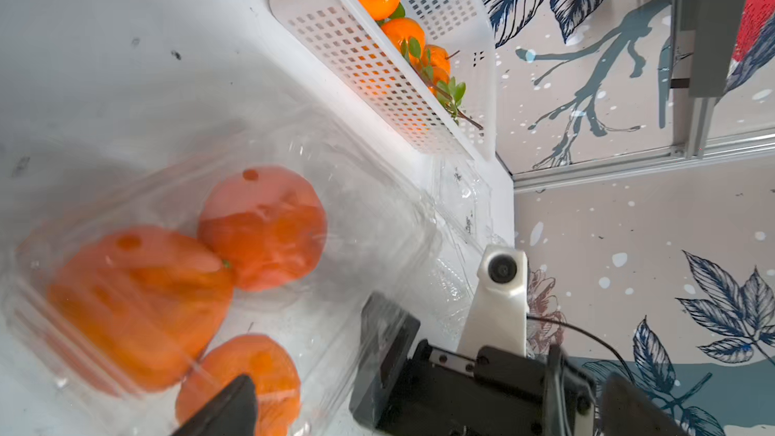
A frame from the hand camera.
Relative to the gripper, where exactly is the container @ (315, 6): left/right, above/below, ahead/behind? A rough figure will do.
0.09 meters to the left, 0.08 meters up, 0.25 meters forward
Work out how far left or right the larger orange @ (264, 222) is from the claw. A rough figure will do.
0.10 meters to the left
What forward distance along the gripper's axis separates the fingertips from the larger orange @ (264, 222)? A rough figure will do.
0.11 meters
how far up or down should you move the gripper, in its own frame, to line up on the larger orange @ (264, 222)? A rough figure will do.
0.02 meters down
